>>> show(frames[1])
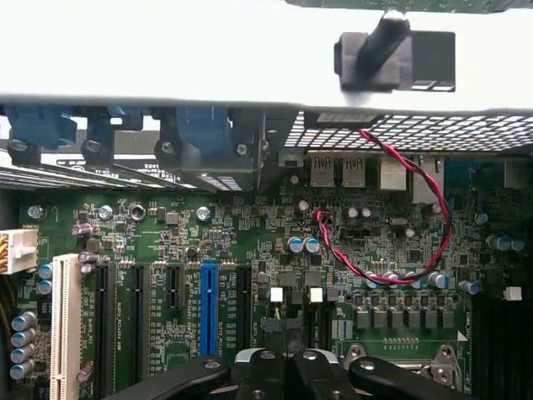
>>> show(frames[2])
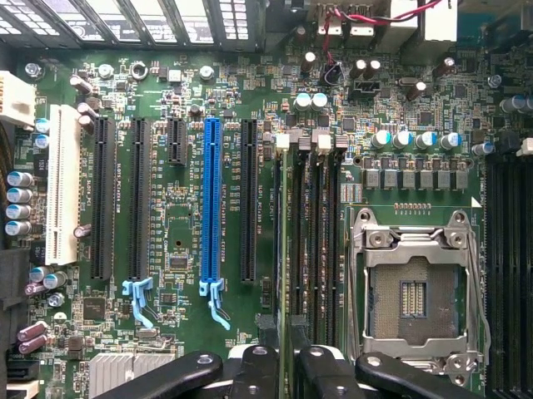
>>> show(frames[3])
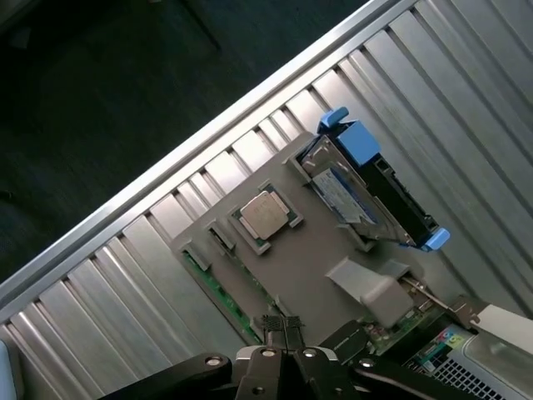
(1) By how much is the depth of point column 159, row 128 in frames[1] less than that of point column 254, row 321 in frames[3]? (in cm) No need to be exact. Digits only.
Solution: 27
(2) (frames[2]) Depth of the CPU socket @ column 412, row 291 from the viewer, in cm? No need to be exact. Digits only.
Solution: 19
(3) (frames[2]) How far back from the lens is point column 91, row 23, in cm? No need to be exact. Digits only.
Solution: 17
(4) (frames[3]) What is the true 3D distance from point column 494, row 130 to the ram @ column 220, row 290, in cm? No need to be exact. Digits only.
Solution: 38
